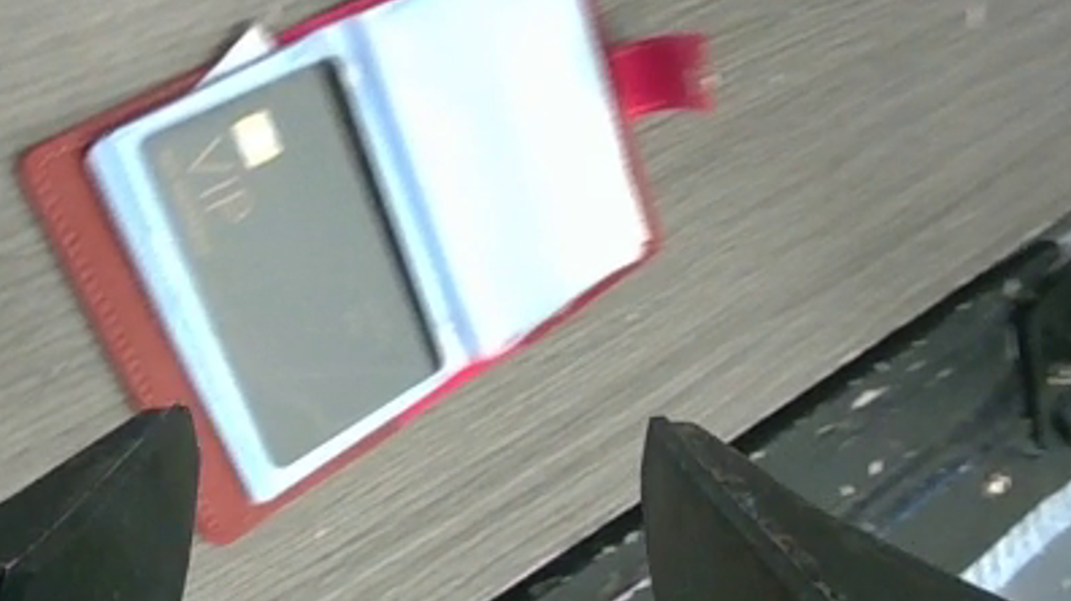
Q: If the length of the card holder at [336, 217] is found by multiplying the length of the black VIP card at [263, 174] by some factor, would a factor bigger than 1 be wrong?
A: no
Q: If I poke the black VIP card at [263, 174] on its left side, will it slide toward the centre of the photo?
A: yes
